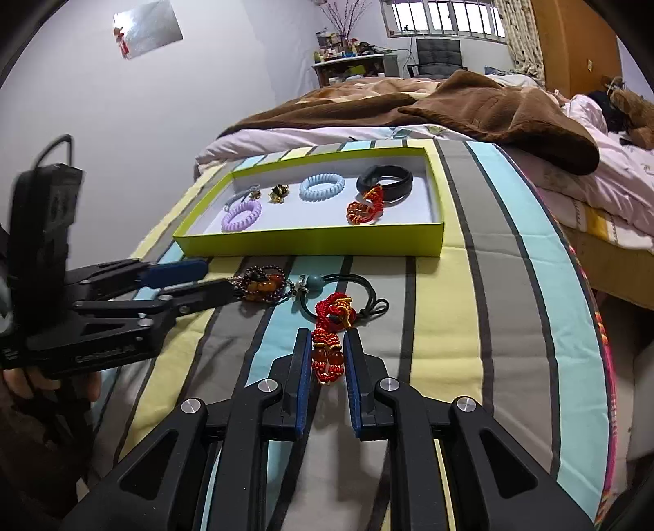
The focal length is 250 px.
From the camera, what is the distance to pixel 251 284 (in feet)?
0.614

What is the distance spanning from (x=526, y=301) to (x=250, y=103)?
1.924 metres

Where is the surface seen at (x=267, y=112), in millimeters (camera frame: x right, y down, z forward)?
(-205, -575, 741)

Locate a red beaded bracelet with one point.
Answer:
(327, 353)

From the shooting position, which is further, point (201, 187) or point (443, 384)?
point (201, 187)

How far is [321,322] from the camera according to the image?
0.415 ft

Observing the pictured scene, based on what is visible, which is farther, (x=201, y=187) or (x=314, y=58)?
(x=314, y=58)

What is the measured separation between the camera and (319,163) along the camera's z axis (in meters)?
0.304

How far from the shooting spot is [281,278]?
0.665 ft

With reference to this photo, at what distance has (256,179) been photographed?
338 millimetres

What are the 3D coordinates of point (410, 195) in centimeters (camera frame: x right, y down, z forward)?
(9.1, -8.4, 24.8)

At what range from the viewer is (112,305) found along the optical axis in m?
0.100

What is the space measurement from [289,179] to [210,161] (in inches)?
21.84

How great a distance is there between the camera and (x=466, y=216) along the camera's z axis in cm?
20.9

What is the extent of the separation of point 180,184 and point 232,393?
1.450 meters

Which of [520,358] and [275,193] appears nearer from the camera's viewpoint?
[520,358]

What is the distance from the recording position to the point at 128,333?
8.6 cm

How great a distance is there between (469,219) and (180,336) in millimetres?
285

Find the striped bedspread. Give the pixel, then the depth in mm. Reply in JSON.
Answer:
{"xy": [470, 326], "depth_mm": 141}
